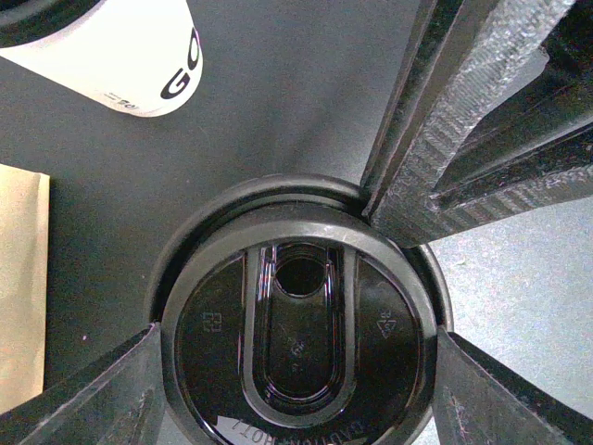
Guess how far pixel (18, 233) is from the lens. Pixel (18, 233) sits about 7.2 in away.
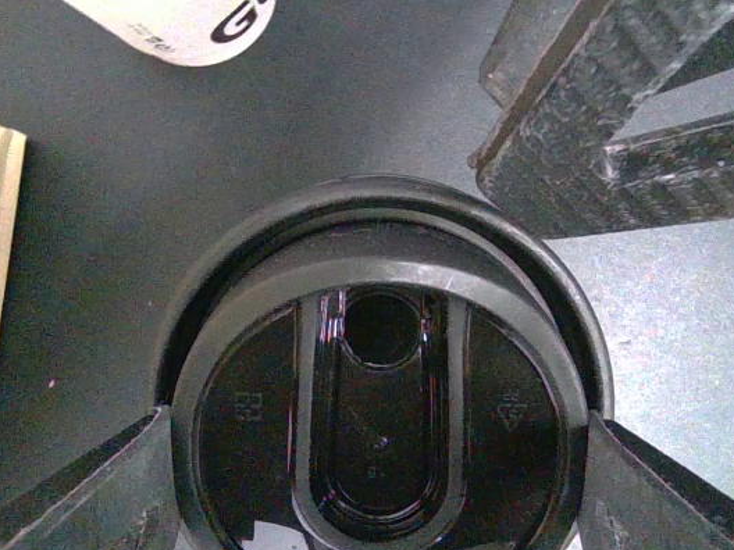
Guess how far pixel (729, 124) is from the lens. Pixel (729, 124) sits about 2.4 in away.
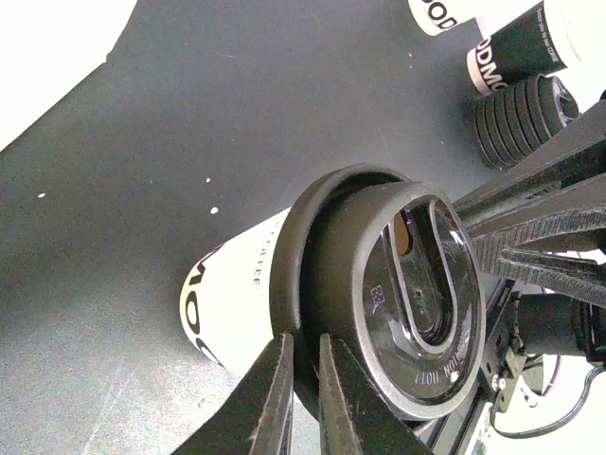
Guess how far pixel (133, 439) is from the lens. Pixel (133, 439) sits about 6.4 in away.
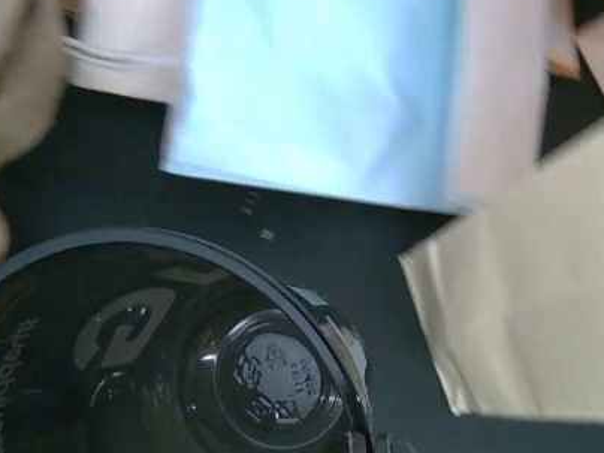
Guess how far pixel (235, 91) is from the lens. Pixel (235, 91) sits about 13.5 in away.
